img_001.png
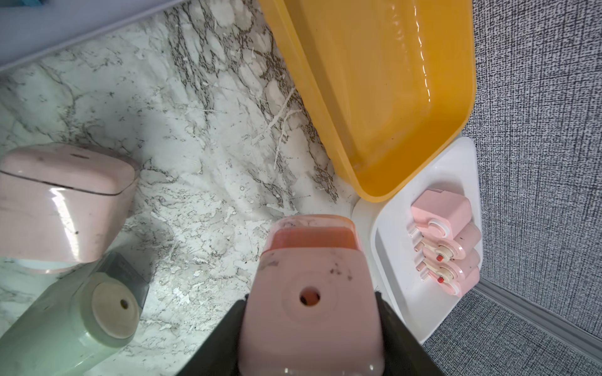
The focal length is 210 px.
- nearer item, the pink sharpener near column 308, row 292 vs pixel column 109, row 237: The pink sharpener near column 308, row 292.
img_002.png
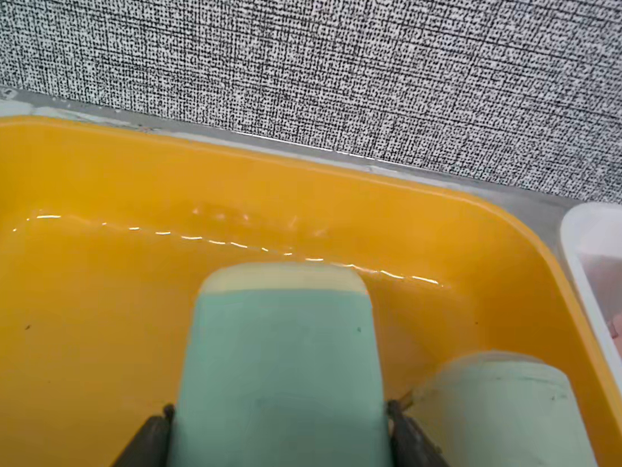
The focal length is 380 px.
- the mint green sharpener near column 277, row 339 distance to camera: 92 mm.
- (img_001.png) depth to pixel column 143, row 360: 254 mm.
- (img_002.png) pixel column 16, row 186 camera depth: 221 mm.
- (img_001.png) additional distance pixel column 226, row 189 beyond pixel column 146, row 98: 53 mm.
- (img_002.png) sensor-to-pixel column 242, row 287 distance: 99 mm.
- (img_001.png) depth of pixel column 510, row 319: 587 mm.
